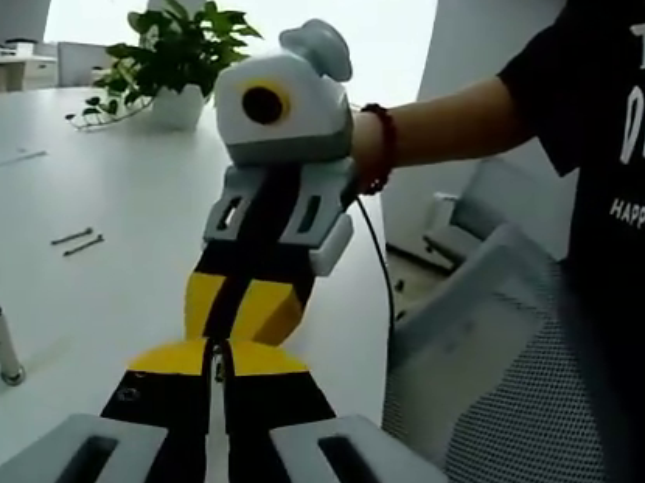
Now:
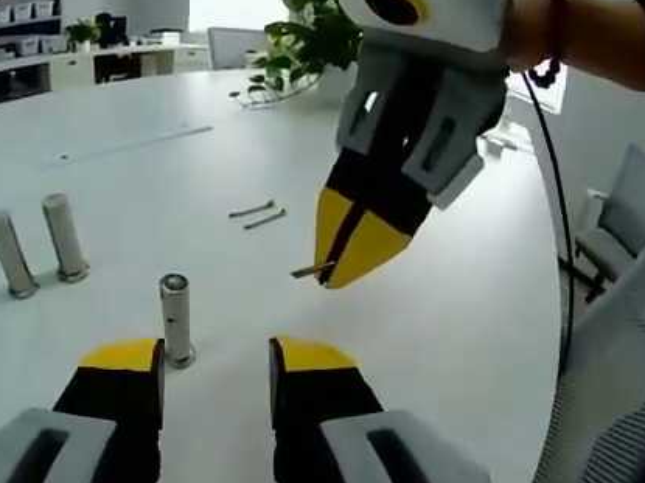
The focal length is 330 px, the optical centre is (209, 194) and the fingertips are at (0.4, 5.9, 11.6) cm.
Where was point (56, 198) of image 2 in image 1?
out of view
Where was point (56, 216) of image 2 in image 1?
out of view
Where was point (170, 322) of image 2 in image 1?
out of view
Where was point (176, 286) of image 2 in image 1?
out of view
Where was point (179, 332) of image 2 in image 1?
[6, 353]
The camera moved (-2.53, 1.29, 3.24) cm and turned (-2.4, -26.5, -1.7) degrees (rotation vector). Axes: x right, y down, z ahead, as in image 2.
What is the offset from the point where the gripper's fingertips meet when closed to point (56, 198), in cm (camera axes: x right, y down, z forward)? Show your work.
Same point in image 1: out of view, so can't triangulate
Estimated depth ~ 20.7 cm
Right of the camera ~ -10.3 cm
Down from the camera ~ 0.2 cm
From the fingertips = (right, down, depth) - fingertips = (-10.3, 0.2, 20.7) - (0.4, 5.9, 11.6) = (-10.7, -5.7, 9.1) cm
Between the fingers? no
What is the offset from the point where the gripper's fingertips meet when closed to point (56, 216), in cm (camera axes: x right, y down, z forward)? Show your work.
Same point in image 1: out of view, so can't triangulate
Estimated depth ~ 20.2 cm
Right of the camera ~ -10.1 cm
Down from the camera ~ 1.5 cm
From the fingertips = (right, down, depth) - fingertips = (-10.1, 1.5, 20.2) - (0.4, 5.9, 11.6) = (-10.5, -4.4, 8.6) cm
Between the fingers? no
